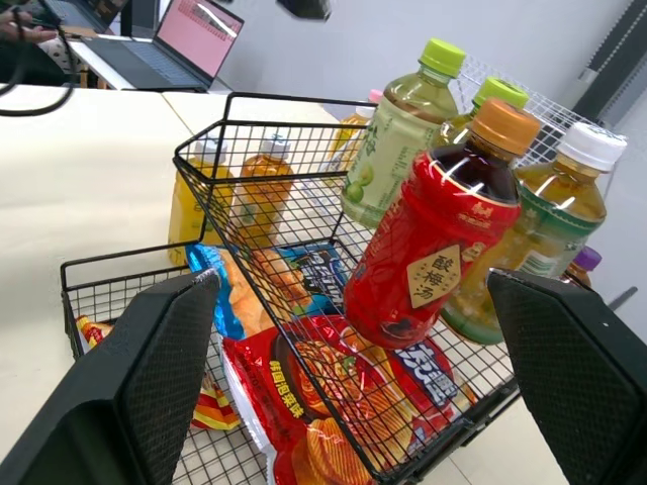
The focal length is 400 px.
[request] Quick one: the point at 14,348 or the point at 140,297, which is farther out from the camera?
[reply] The point at 14,348
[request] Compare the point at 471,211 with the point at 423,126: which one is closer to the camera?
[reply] The point at 471,211
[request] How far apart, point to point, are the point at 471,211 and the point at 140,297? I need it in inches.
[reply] 6.0 in
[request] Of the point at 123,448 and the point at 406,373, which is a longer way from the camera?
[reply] The point at 406,373
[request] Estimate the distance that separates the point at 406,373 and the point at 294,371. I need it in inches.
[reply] 4.2 in
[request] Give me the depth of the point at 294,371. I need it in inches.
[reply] 13.2 in
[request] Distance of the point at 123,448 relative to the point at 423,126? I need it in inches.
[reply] 10.6 in
